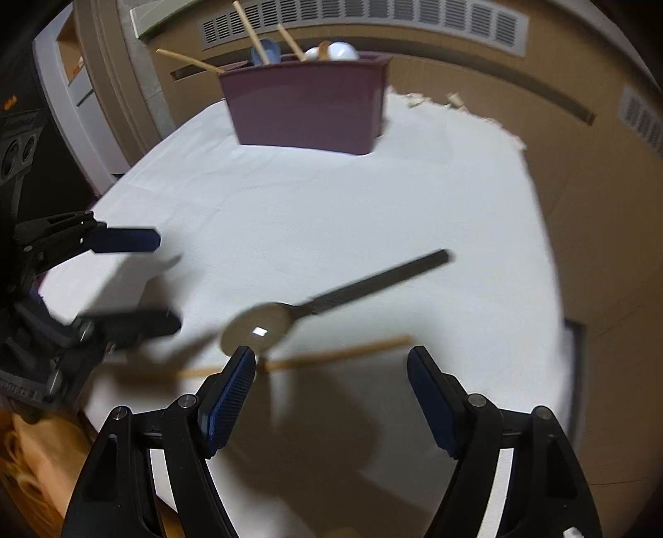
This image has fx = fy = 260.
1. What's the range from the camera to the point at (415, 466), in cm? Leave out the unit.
10.3
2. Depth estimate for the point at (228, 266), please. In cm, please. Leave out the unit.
17.9
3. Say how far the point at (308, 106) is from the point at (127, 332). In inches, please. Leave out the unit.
9.7
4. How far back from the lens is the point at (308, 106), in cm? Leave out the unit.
21.4
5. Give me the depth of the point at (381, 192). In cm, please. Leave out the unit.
21.1
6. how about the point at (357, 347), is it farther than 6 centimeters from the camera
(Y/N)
Y
